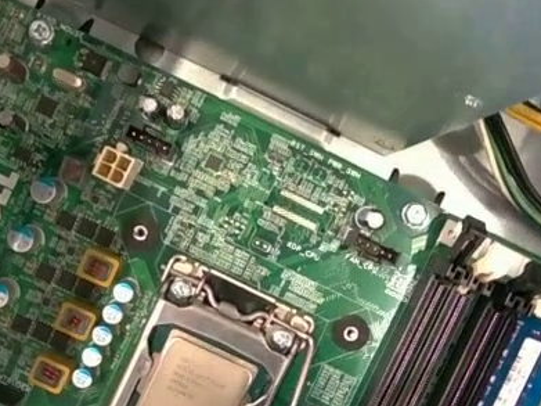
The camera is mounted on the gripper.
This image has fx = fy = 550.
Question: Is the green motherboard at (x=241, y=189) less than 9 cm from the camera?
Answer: No

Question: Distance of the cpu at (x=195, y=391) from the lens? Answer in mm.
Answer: Around 168 mm

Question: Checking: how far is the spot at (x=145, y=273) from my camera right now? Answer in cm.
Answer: Around 17.3 cm

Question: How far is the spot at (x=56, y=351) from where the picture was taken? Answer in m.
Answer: Around 0.169 m

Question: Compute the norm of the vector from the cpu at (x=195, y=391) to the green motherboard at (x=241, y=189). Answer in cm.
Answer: Around 6.6 cm

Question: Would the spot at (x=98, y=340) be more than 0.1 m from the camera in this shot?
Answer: Yes

